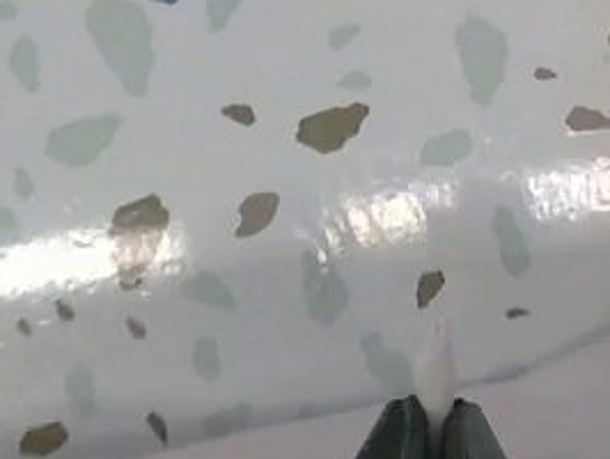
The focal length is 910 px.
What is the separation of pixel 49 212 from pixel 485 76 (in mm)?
118

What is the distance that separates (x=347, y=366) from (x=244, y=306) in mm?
31

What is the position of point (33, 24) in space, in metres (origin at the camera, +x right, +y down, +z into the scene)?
(-0.068, -0.052, 0.249)

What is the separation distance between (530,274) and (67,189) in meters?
0.122

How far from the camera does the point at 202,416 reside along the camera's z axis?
24.1cm

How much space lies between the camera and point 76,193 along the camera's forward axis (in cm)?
24.7

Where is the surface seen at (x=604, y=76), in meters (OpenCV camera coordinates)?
(0.075, -0.039, 0.223)

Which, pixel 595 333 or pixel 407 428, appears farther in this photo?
pixel 595 333

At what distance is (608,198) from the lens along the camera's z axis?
0.730 ft

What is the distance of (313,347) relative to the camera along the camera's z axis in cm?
23.6

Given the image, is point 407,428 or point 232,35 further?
point 232,35

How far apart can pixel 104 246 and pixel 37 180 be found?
24mm

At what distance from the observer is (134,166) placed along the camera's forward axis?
245mm

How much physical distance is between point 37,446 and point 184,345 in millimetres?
49

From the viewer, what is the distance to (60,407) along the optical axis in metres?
0.248

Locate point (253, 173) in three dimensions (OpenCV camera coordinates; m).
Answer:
(-0.013, -0.014, 0.239)

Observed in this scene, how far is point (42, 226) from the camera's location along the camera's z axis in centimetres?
24.9

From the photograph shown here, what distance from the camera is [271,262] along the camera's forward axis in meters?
0.238

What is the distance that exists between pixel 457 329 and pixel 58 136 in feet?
0.376

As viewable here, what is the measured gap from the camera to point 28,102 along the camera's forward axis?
250 millimetres

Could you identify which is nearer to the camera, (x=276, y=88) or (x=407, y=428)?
(x=407, y=428)
